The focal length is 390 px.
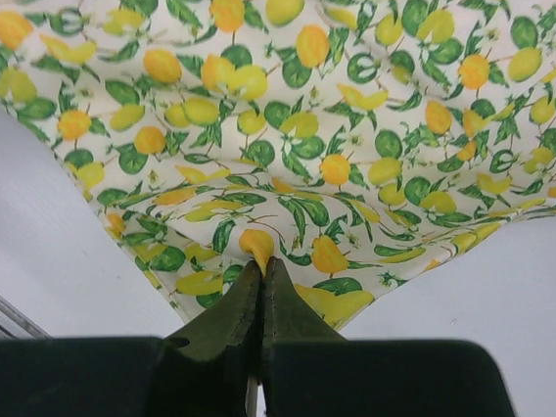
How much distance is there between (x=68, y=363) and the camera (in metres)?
0.032

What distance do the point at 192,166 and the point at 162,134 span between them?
0.030 metres

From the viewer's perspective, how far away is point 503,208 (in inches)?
10.86

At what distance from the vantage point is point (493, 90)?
0.873ft

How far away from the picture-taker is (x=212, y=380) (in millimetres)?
47

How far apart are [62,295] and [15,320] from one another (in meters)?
0.045

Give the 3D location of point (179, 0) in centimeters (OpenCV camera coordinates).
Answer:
(-6.0, -12.8, 23.9)

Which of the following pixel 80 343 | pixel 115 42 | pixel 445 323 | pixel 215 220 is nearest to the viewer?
pixel 80 343

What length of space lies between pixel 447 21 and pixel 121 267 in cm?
29.1

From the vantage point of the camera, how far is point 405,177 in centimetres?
27.2

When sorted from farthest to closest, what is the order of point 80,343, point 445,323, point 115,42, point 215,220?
point 445,323
point 115,42
point 215,220
point 80,343

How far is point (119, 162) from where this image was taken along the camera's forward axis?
0.839 feet

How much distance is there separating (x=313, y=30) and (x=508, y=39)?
0.438 feet

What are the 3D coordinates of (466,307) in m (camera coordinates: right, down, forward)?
(0.152, 0.080, 0.308)

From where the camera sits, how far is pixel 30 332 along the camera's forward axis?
1.004ft

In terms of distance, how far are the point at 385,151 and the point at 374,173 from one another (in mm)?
17

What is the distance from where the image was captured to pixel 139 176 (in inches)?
9.98

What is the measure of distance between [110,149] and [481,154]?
0.256 metres

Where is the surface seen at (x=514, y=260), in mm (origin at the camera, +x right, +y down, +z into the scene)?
(186, 41, 300)

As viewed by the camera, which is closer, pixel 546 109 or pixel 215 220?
pixel 215 220

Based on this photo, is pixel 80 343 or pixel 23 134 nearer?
pixel 80 343

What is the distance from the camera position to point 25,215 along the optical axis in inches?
11.32
